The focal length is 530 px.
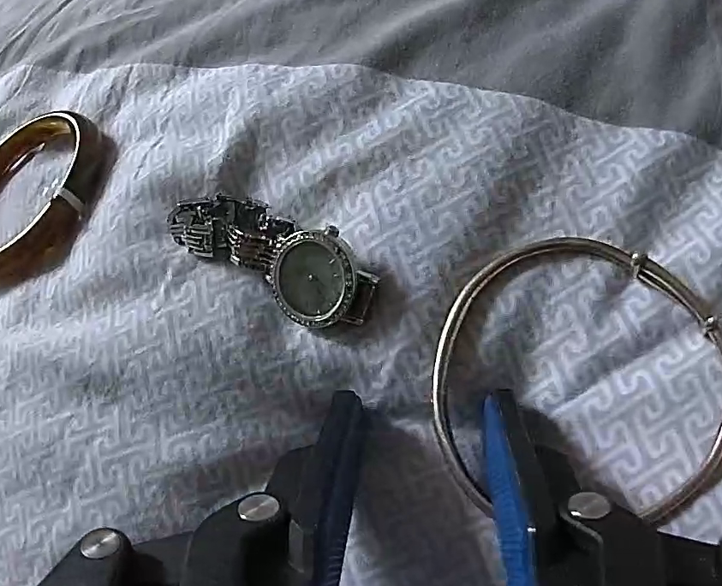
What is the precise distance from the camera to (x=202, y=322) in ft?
0.410

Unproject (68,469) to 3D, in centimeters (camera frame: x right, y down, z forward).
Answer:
(-7.6, 4.5, 11.5)

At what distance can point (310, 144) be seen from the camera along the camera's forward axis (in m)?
0.141

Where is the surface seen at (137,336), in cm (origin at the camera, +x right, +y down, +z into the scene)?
(-5.8, 1.1, 12.8)

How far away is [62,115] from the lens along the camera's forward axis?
0.177m

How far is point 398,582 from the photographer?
0.090 m

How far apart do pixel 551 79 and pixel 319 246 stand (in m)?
0.080

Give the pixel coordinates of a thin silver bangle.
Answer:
[591,365]

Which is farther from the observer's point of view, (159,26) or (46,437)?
(159,26)

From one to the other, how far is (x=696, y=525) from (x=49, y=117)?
24.6 cm

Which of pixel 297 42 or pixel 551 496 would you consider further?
pixel 297 42

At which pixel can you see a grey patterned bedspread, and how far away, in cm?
[152, 418], 11.7 cm

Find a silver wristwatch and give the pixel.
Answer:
(289, 263)

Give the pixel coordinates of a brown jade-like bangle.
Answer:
[25,196]

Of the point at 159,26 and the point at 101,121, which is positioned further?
the point at 159,26

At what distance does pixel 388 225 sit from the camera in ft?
0.408

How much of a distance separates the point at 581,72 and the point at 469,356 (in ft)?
0.292

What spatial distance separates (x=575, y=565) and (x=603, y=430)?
34 millimetres

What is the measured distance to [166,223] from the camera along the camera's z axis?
0.143 m

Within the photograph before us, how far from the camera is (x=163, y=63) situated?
182 mm

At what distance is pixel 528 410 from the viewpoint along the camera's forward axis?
0.323ft
